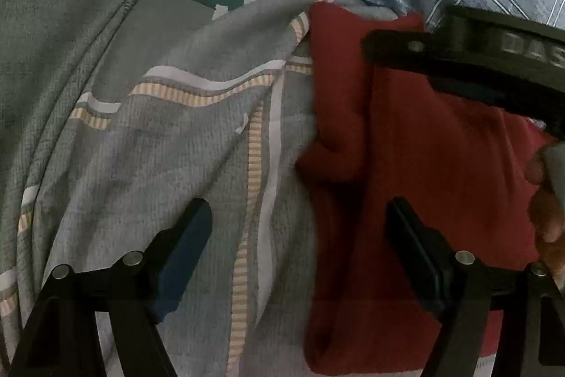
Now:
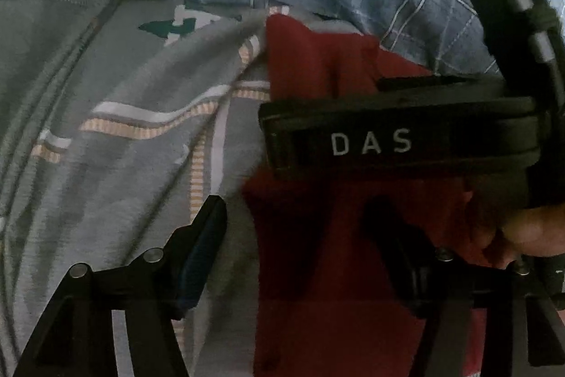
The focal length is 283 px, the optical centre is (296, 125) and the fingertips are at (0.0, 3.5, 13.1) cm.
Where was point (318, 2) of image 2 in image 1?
out of view
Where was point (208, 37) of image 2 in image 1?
[264, 9]
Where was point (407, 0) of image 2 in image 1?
out of view
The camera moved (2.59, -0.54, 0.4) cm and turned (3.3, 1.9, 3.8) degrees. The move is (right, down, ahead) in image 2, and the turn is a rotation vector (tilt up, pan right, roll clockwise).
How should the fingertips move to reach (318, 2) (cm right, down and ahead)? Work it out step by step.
Match in image 1: out of view, so can't triangulate
Depth by eye ≈ 24.3 cm
Right of the camera ≈ 2.1 cm
Down from the camera ≈ -11.3 cm
Offset = (right, down, depth) − fingertips = (2.1, -11.3, 24.3) − (0.0, 3.5, 13.1) = (2.1, -14.8, 11.2) cm
Between the fingers? no
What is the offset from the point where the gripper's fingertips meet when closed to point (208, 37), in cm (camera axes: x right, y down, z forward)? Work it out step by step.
Match in image 1: (264, 9)
Lens distortion: too large to triangulate
Depth by eye ≈ 17.3 cm
Right of the camera ≈ -5.7 cm
Down from the camera ≈ -5.8 cm
Offset = (right, down, depth) − fingertips = (-5.7, -5.8, 17.3) − (0.0, 3.5, 13.1) = (-5.7, -9.3, 4.2) cm
Between the fingers? no
